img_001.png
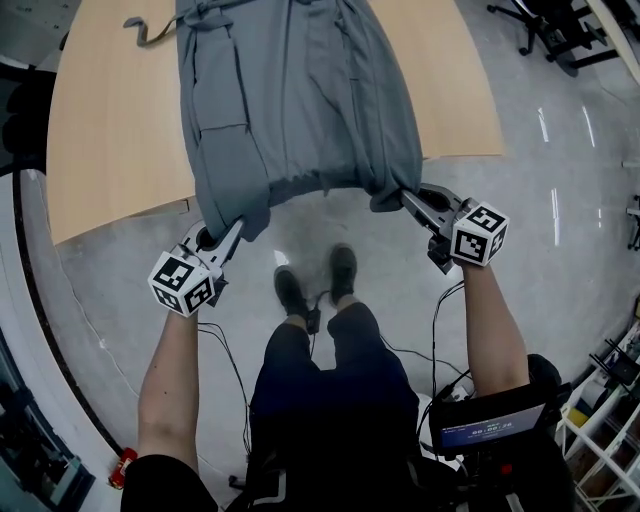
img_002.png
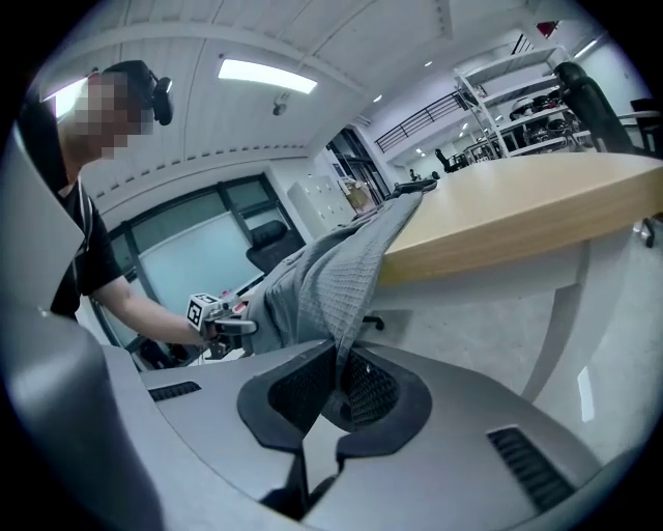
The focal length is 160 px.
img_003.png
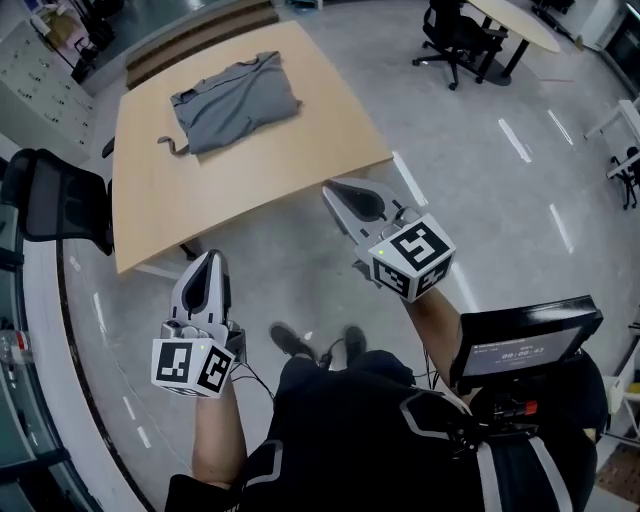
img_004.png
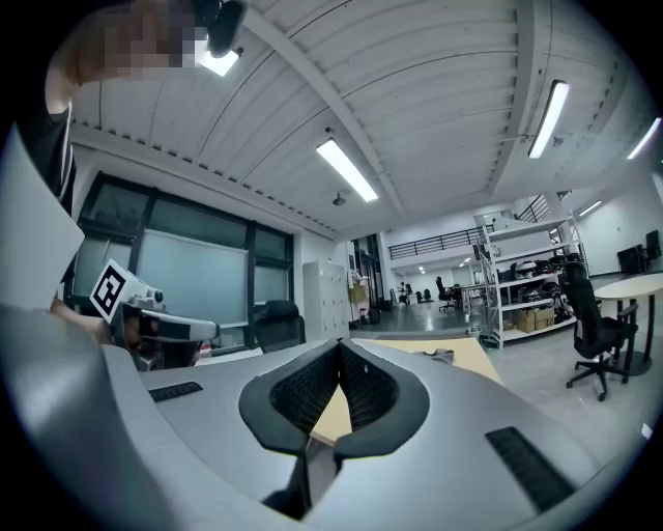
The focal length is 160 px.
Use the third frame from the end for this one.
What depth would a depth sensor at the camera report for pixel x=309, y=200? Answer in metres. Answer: The z-distance from the camera to pixel x=309, y=200 is 2.50 metres.
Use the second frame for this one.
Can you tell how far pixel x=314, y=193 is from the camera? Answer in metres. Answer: From the lens, pixel x=314, y=193 is about 2.62 metres away.
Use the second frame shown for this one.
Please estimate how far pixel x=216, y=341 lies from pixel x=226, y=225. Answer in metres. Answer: Going straight from pixel x=216, y=341 to pixel x=226, y=225 covers 2.66 metres.
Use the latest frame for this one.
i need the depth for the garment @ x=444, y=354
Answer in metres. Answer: The garment @ x=444, y=354 appears at a camera distance of 0.63 metres.
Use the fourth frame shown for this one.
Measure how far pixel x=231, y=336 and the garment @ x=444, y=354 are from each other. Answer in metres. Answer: Pixel x=231, y=336 and the garment @ x=444, y=354 sit about 2.74 metres from each other.
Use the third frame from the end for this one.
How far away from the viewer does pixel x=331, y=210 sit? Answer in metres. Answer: The distance from the camera to pixel x=331, y=210 is 2.81 metres.
